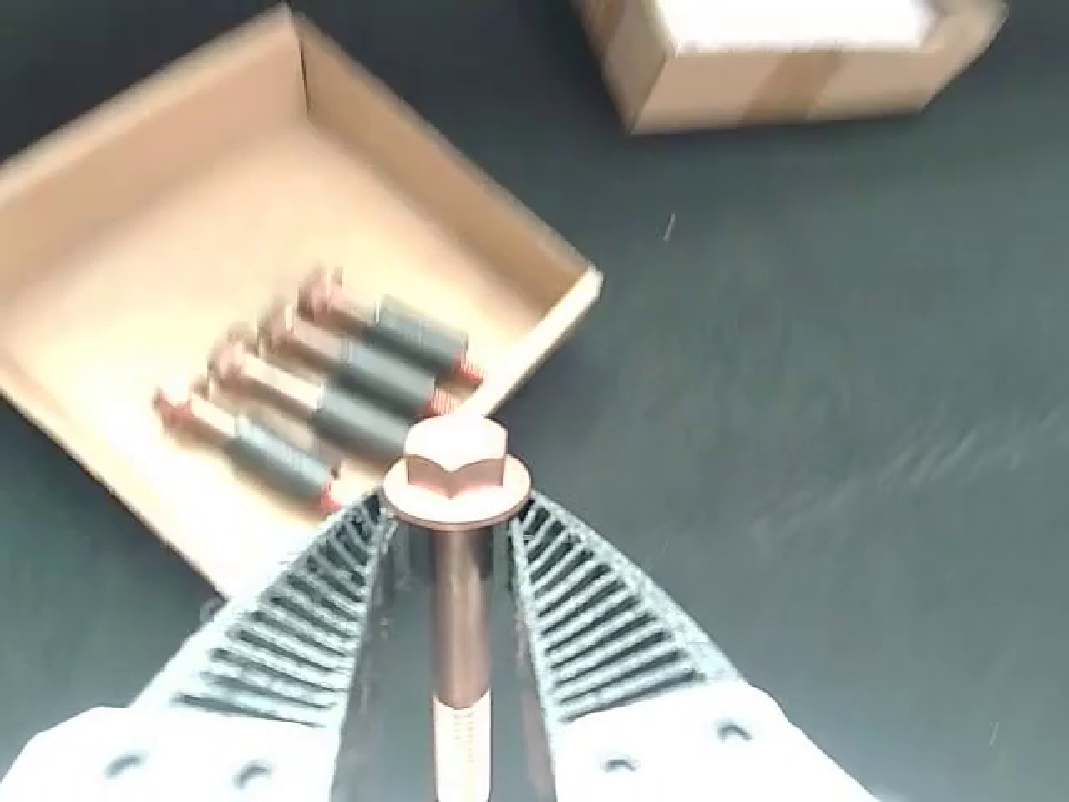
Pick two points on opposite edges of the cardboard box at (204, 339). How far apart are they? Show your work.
Physical size ≈ 17.7 cm
Opposite edges: (87, 469), (412, 111)
Size in pixels = √((412 - 87)² + (469 - 111)²) = 484 px
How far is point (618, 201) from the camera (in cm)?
35.4
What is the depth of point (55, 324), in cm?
26.0
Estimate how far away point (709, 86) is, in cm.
37.0
